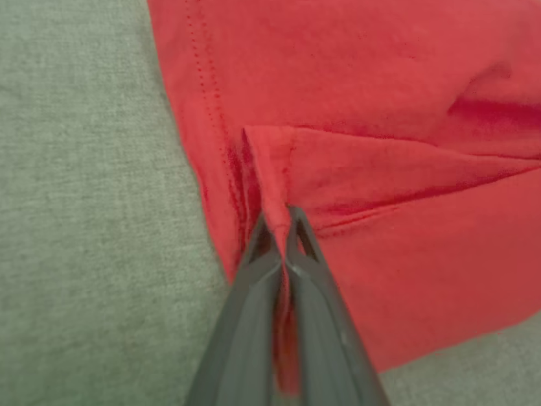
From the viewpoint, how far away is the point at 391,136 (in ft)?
0.408

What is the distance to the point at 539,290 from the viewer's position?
0.417 feet

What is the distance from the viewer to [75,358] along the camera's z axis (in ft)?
0.247

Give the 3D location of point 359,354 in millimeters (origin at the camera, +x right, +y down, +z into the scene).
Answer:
(18, 30, 61)

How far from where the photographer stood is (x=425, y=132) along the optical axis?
0.130 meters

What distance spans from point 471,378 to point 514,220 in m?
0.066

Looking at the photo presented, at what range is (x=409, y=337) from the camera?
10.3 centimetres

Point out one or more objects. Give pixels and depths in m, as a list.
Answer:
- red fabric (373, 153): 0.116 m

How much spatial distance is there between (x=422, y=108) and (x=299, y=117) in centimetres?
5.0

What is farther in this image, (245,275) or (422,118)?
(422,118)

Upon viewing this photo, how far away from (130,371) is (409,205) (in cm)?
10.6

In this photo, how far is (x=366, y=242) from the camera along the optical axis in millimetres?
109

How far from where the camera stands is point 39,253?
0.083 meters

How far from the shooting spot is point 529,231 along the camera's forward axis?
0.129m

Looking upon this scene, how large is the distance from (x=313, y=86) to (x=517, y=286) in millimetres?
115

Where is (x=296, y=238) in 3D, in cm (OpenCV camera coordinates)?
(0.8, 1.0, 9.0)

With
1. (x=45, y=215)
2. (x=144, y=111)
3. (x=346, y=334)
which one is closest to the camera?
(x=346, y=334)

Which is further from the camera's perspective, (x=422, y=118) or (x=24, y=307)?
(x=422, y=118)
